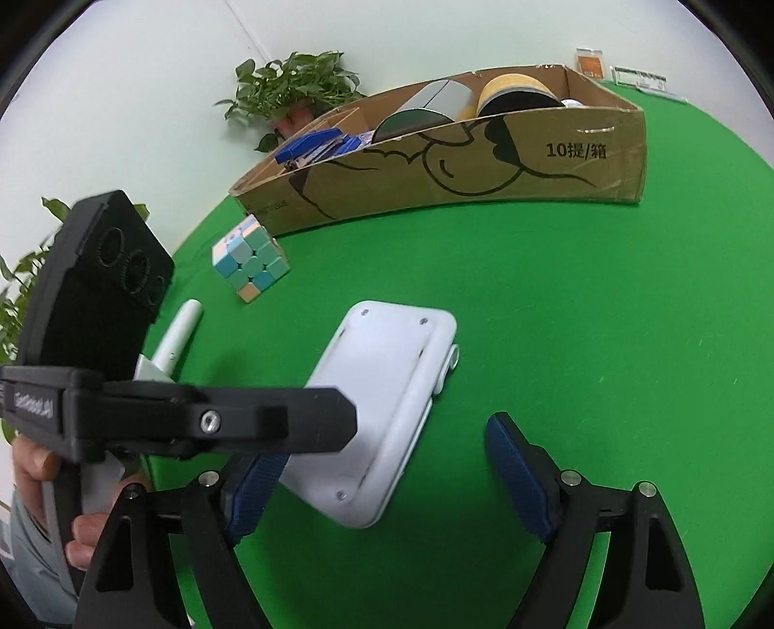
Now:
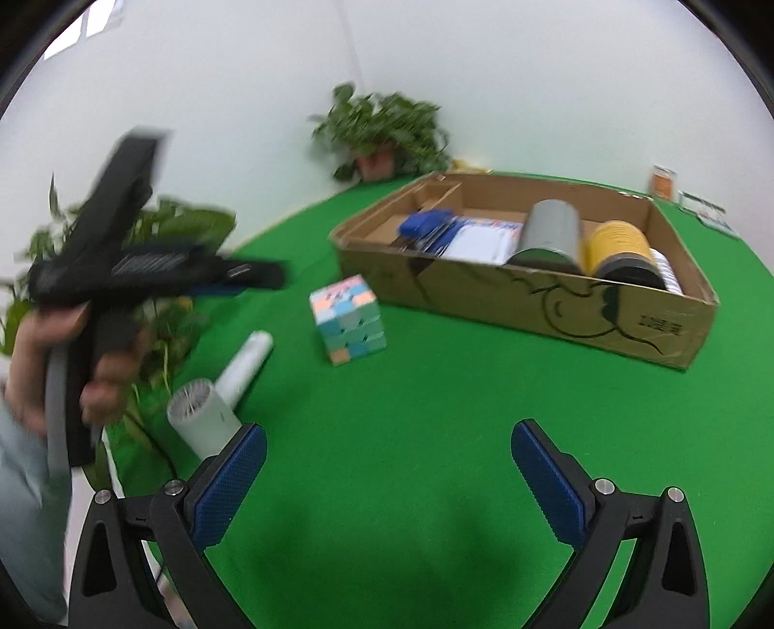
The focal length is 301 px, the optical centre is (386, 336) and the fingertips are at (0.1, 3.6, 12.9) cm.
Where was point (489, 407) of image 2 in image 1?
[387, 290]
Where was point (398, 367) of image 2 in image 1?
[300, 282]
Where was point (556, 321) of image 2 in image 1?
[450, 183]
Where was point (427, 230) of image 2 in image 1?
[309, 149]
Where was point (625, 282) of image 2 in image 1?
[506, 112]
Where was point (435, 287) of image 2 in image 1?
[322, 196]
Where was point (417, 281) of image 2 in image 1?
[306, 197]
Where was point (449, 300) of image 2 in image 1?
[340, 203]
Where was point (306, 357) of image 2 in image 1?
[227, 306]
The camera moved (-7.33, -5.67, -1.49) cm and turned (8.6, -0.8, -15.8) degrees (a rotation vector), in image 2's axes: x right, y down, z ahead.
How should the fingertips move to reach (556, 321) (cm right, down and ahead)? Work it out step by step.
Same point in image 1: (450, 183)
Lens distortion: too large to triangulate
Depth ≈ 24.4 cm
Right of the camera ≈ 15.6 cm
Down from the camera ≈ -1.3 cm
From the fingertips = (right, down, depth) - fingertips = (15.6, -1.3, 24.4) - (0.1, 3.6, 12.9) = (15.5, -4.9, 11.5) cm
Is that point where the fingertips would close? no
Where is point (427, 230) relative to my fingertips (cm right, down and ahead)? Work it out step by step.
Same point in image 1: (309, 149)
Lens distortion: too large to triangulate
Depth ≈ 30.5 cm
Right of the camera ≈ 4.4 cm
Down from the camera ≈ -11.2 cm
From the fingertips = (right, down, depth) - fingertips = (4.4, -11.2, 30.5) - (0.1, 3.6, 12.9) = (4.3, -14.8, 17.6) cm
Is that point where the fingertips would close? no
